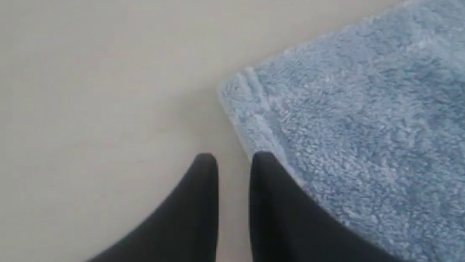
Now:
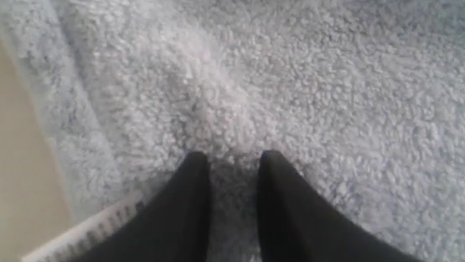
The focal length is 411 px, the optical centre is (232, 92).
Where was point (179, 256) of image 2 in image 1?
on the gripper
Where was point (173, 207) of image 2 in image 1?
on the gripper
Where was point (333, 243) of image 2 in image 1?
on the gripper
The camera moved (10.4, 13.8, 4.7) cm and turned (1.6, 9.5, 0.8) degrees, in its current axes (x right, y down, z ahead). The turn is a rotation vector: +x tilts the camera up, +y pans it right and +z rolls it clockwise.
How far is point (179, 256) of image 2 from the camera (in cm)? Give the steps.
Match in image 1: it moves with the camera, so can't triangulate
Depth by eye ≈ 6.7 cm
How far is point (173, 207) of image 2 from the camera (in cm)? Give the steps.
Match in image 1: it moves with the camera, so can't triangulate
Depth by eye ≈ 8.4 cm
